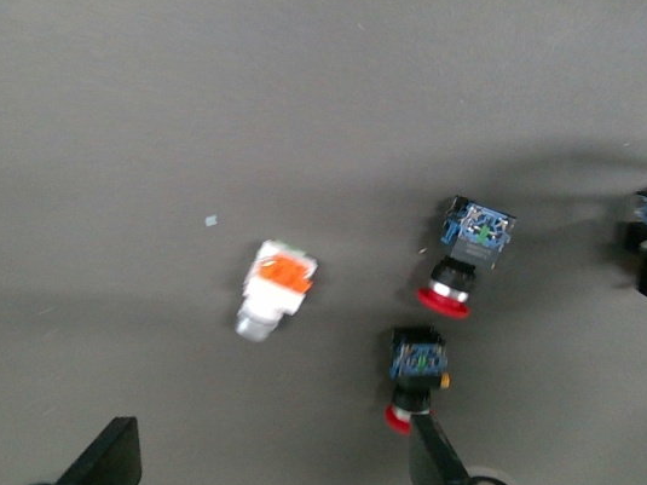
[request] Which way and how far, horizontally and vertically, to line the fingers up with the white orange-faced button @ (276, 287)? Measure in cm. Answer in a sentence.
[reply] Depth aside, aligning with the white orange-faced button @ (276, 287) needs a move of 0.9 centimeters left and 3.8 centimeters up.
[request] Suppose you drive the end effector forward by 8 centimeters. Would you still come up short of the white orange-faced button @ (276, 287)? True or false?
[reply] True.
